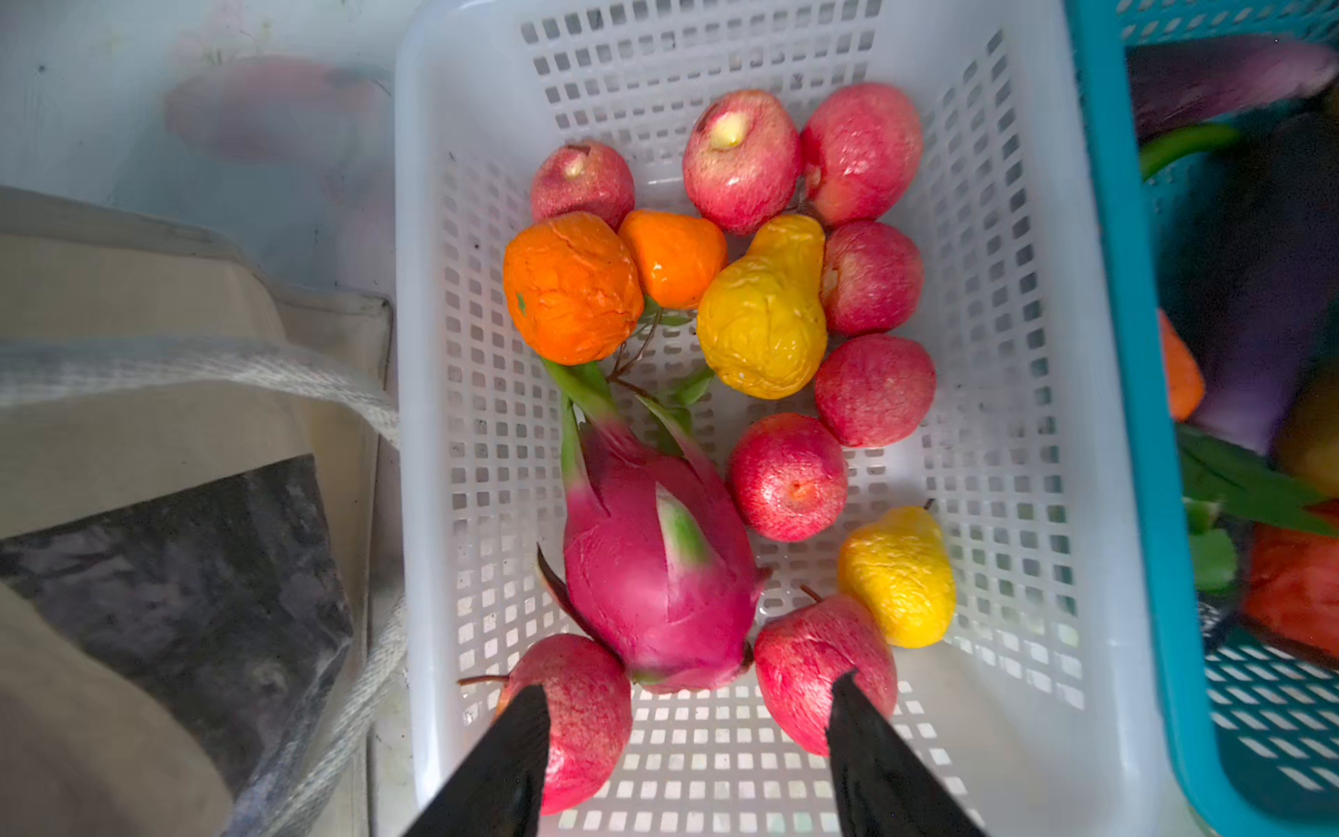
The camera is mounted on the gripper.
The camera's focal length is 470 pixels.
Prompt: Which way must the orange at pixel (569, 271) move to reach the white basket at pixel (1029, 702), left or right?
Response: right

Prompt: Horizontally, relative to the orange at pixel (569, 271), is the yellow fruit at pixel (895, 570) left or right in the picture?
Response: right

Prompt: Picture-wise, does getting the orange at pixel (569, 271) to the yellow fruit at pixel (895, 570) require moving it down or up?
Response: down

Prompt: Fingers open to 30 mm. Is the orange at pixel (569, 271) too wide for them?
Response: yes

